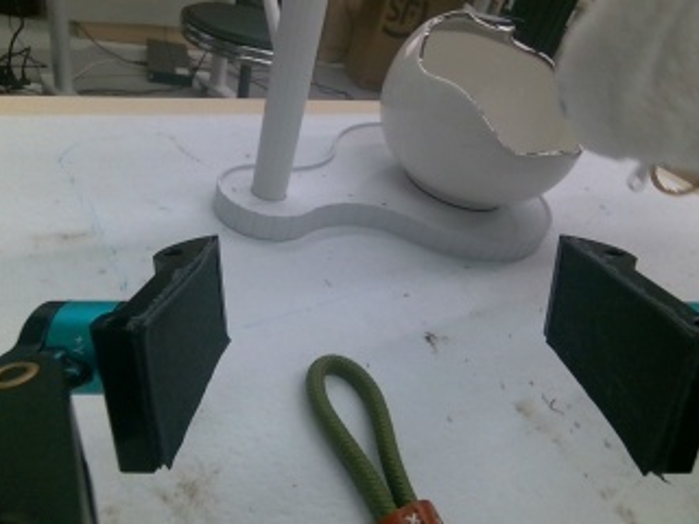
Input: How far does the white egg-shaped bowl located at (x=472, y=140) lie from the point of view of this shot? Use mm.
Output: 262 mm
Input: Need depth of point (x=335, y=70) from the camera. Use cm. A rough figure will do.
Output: 282 cm
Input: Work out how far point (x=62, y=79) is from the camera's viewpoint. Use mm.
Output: 1520 mm
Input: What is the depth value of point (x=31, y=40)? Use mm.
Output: 1843 mm
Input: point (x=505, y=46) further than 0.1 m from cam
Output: yes
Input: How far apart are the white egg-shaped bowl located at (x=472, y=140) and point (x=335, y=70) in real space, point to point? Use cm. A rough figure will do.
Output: 278 cm
